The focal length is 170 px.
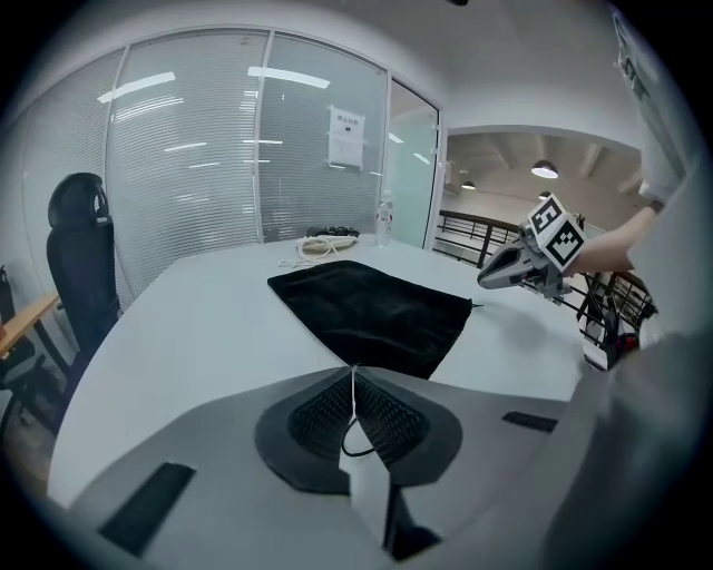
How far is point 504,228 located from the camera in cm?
151.6

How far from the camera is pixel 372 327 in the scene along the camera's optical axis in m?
0.22

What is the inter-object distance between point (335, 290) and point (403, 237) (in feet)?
6.99

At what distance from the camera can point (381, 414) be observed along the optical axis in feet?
0.24

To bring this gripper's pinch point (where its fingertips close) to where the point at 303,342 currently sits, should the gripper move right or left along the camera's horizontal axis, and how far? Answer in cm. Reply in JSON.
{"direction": "left", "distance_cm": 7.2}

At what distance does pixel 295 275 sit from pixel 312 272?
41 millimetres

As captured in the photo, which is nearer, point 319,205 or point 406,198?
point 319,205

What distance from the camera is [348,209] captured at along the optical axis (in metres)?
1.41

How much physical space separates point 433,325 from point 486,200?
4.76 meters

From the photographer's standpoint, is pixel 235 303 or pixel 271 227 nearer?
pixel 235 303

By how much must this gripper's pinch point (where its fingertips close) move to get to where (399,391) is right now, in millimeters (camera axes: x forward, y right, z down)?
(-41, 13, -4)

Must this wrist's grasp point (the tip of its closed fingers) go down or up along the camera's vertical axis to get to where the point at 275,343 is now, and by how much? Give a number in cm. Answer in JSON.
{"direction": "down", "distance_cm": 2.1}

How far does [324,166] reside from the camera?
3.711 feet

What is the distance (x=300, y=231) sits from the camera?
4.112 feet

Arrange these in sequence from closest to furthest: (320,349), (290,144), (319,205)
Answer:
(320,349) < (290,144) < (319,205)

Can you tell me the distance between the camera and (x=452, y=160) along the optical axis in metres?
3.25

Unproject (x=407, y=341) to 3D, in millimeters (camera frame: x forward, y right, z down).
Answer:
(201, 68, 72)

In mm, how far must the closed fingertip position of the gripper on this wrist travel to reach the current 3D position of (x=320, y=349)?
101

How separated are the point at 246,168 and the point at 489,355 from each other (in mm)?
1404

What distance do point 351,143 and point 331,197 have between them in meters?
0.50

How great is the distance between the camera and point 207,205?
81.6 centimetres

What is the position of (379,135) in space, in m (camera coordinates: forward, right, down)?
(1.228, 0.234, -1.371)

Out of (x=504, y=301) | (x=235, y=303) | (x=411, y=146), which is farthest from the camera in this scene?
(x=411, y=146)

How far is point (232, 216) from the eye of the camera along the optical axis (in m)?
0.94

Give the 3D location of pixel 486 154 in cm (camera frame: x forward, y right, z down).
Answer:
(261.4, 298.9, -295.1)

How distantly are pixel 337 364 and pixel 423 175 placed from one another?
2.42 metres
